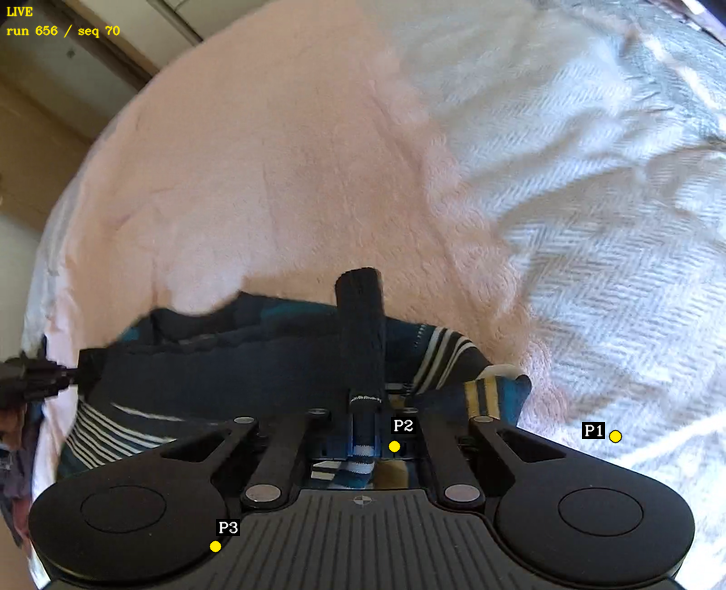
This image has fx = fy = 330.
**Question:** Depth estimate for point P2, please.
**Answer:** roughly 0.094 m

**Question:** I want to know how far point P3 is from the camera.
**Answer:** roughly 0.042 m

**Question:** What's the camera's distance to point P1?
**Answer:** roughly 0.164 m

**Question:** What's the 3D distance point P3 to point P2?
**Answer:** roughly 0.062 m

